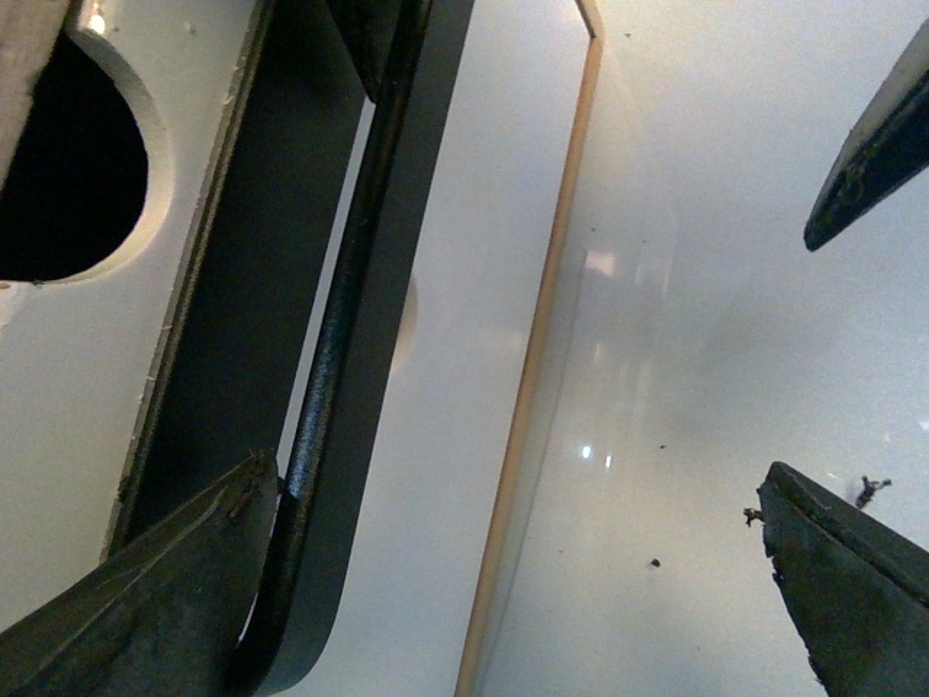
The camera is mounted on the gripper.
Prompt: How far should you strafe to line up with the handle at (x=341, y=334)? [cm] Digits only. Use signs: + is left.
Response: 2.8

